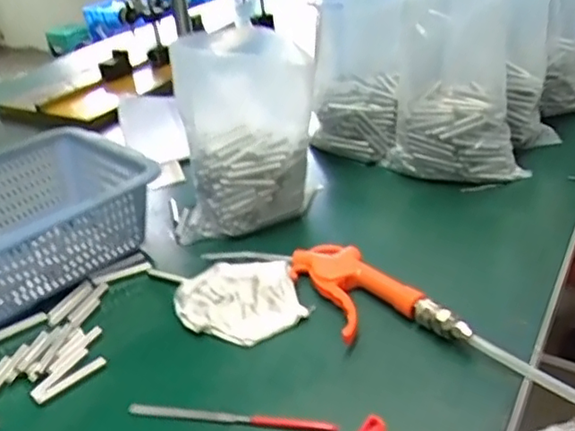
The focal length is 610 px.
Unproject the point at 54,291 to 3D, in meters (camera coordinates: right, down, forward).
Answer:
(-0.229, 0.075, 0.606)

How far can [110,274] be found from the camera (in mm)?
628

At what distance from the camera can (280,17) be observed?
2.07m

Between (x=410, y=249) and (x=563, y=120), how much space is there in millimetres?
298

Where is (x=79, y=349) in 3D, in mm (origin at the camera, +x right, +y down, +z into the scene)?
(-182, 117, 537)

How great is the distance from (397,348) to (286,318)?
0.10m

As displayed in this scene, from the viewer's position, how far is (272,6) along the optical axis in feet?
6.66

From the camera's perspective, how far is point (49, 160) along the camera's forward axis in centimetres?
75.4

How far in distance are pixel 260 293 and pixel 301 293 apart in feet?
0.13

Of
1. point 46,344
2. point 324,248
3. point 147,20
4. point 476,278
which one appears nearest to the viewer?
point 46,344

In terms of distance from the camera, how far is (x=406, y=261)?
2.828 feet

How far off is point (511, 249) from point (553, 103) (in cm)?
24.0

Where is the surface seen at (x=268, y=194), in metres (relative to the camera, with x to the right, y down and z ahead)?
(-0.020, -0.023, 0.649)

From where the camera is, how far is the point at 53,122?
112.6cm

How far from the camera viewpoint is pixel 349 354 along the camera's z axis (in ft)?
1.63

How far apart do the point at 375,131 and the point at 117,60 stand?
0.67m

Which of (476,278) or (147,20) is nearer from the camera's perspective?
(476,278)

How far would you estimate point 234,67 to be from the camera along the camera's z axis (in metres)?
0.61

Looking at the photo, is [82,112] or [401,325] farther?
[82,112]

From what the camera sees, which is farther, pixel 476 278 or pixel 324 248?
pixel 476 278

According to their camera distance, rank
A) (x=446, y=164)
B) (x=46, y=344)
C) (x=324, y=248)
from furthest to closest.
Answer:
(x=446, y=164) > (x=324, y=248) > (x=46, y=344)

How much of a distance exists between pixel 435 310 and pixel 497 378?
0.233 ft

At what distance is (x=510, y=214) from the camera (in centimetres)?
72.9
